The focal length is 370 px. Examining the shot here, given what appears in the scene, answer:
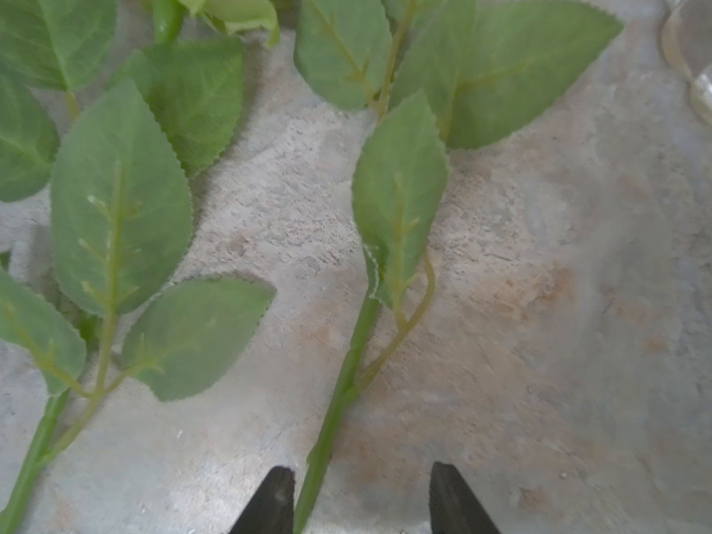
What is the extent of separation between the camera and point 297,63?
12.6 cm

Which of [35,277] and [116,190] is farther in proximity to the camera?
[35,277]

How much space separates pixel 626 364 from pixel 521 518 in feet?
0.188

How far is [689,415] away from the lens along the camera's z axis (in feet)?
0.376

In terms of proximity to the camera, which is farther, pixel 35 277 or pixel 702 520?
pixel 35 277

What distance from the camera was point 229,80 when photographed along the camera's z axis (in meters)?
0.119

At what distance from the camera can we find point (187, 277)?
13.1 centimetres

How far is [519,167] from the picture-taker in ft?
0.404

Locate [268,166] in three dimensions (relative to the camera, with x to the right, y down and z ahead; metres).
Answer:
(-0.031, -0.033, 0.131)

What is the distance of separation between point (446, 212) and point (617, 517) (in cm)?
10.5

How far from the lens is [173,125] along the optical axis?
0.117 metres

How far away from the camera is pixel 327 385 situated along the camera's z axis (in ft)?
0.406

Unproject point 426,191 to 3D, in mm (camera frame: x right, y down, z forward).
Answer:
(17, -17, 88)

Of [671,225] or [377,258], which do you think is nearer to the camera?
[377,258]

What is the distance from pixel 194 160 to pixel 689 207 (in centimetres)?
16.4

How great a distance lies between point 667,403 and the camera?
11.5 cm

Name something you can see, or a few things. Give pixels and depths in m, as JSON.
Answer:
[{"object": "white fabric rose", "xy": [351, 358], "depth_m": 0.120}, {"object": "marbled stone table", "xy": [588, 379], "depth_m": 0.118}]

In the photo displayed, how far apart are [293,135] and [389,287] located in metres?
0.064
